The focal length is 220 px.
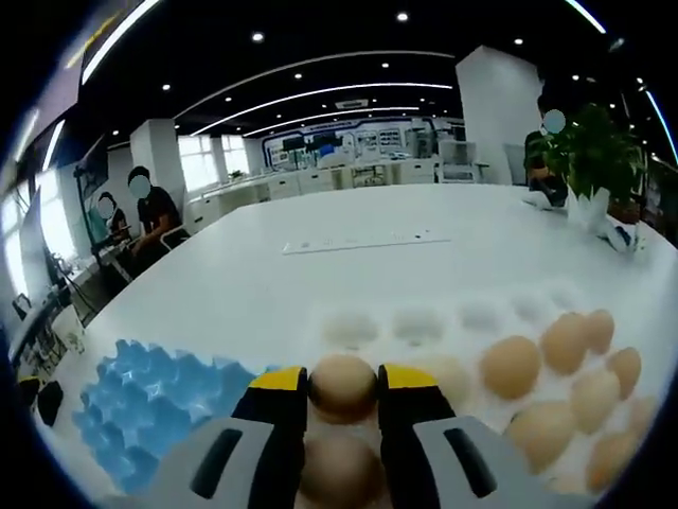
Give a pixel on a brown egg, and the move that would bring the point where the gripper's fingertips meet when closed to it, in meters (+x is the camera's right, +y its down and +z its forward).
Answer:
[342, 387], offset (-0.011, 0.004, -0.033)

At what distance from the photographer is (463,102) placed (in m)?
2.63

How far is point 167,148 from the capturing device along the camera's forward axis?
9.266 feet

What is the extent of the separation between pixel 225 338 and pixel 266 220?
490 millimetres

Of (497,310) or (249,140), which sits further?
(249,140)

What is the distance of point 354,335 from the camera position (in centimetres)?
16.1

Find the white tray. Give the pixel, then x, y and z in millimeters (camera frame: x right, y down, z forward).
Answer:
(445,323), at (79, 46, 155)

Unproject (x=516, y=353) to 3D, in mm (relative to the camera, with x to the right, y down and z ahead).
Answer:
(96, 50, 89)

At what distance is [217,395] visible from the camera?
11.7cm

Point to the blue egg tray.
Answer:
(148,403)

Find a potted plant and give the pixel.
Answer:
(593,159)

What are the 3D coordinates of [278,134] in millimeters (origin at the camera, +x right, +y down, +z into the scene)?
(-1824, -3656, 5406)

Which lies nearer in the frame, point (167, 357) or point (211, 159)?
point (167, 357)

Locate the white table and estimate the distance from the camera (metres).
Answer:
(266, 286), 0.300 metres

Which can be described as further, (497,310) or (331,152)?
(331,152)

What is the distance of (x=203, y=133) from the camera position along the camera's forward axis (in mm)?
4479

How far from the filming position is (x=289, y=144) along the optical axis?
5.07 m

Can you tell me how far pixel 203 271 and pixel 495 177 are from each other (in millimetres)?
3413

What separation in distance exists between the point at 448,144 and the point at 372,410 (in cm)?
310.6

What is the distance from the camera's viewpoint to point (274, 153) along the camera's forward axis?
5.41 meters

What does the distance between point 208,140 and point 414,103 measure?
592.1 centimetres

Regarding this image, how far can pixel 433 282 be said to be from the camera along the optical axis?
10.01 inches
